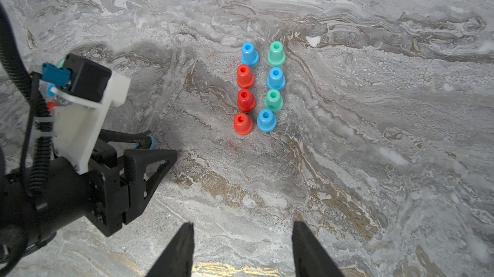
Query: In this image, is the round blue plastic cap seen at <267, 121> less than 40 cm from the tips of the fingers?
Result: yes
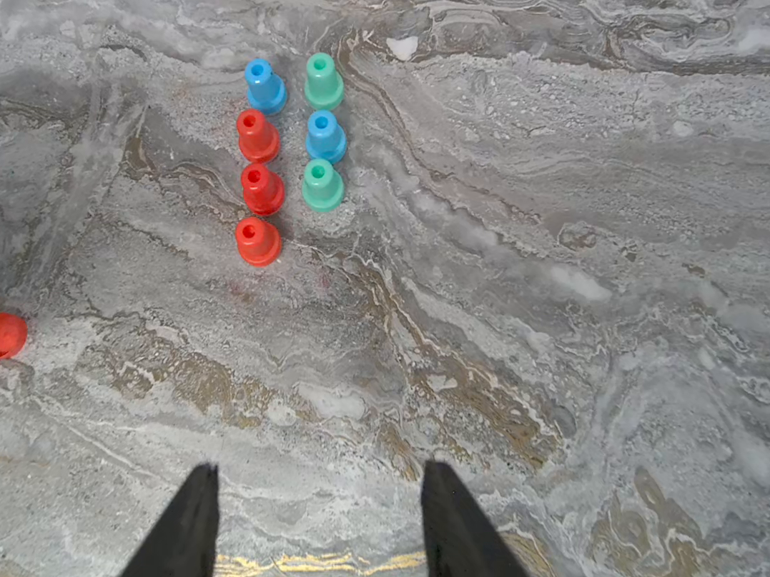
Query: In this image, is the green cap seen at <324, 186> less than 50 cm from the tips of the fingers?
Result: yes
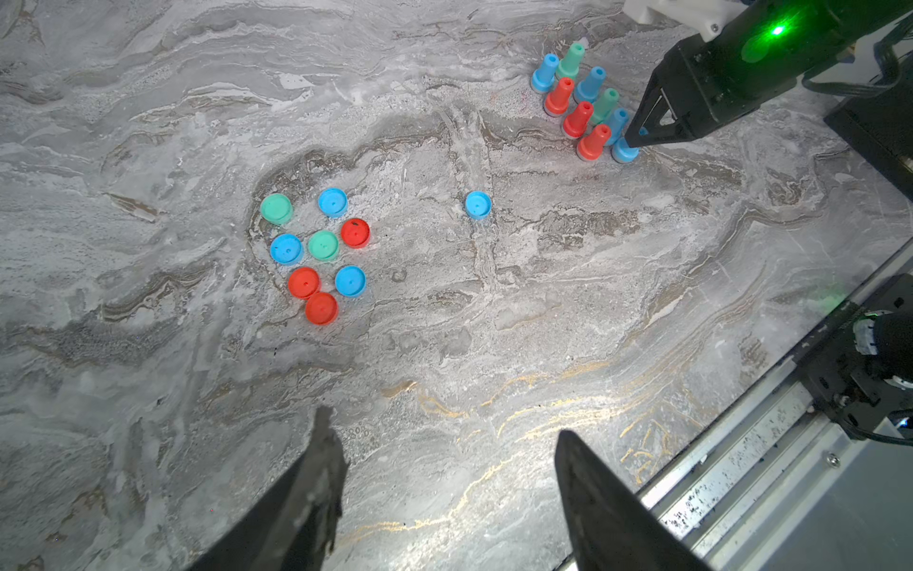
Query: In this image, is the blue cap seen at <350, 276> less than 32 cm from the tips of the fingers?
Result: yes
